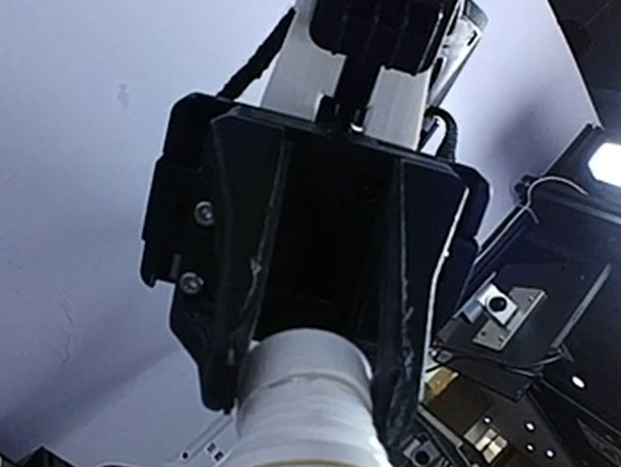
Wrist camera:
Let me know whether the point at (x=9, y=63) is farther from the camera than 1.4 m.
no

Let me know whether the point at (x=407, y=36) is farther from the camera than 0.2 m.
no

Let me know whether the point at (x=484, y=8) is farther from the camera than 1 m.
no

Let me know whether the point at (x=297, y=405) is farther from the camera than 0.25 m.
no

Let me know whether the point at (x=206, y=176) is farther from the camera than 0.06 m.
yes

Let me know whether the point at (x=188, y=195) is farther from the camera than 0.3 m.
no

